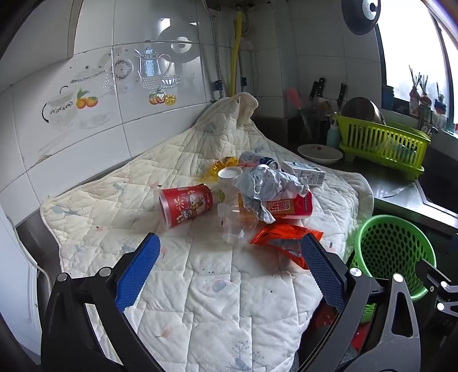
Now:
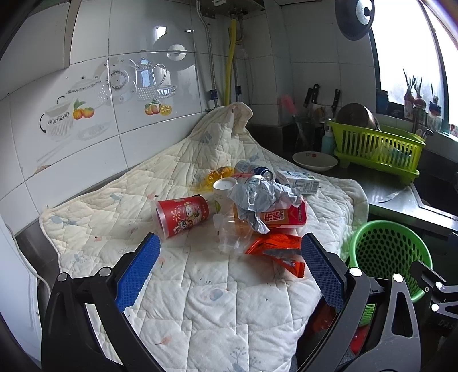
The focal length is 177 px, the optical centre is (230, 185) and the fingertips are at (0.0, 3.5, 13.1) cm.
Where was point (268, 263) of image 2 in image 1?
[273, 254]
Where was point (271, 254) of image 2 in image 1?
[276, 245]
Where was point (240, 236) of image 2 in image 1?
[245, 226]
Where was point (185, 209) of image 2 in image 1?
[189, 197]
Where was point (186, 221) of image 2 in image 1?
[189, 210]
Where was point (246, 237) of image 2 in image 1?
[251, 227]
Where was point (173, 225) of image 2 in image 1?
[177, 214]
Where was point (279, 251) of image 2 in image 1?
[284, 241]
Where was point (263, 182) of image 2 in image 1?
[269, 170]
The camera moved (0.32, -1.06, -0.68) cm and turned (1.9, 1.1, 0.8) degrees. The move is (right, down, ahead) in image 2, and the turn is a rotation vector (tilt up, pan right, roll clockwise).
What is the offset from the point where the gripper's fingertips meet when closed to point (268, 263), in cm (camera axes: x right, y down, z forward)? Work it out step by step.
Same point in image 1: (273, 254)
Lens distortion: small
With the camera's turn undone = (273, 254) rotated by (-1.9, -1.1, -0.8) degrees = (271, 260)
Shift in x = 271 - 268 = 3 px, too small to triangulate
Depth by eye ≈ 27.7 cm
Right of the camera ≈ 6.6 cm
Down from the camera ≈ 13.5 cm
Offset = (right, down, depth) - fingertips = (6.6, 13.5, 27.7) - (0.0, 3.5, 13.1) = (6.6, 10.0, 14.6) cm
Between the fingers? no
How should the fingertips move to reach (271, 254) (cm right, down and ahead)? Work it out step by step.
Same point in image 1: (276, 245)
Lens distortion: small
With the camera's turn undone = (276, 245) rotated by (-1.9, -1.1, -0.8) degrees = (274, 251)
Shift in x = 274 - 271 = 3 px, too small to triangulate
Depth by eye ≈ 26.1 cm
Right of the camera ≈ 6.5 cm
Down from the camera ≈ 11.1 cm
Offset = (right, down, depth) - fingertips = (6.5, 11.1, 26.1) - (0.0, 3.5, 13.1) = (6.5, 7.6, 13.0) cm
Between the fingers? no
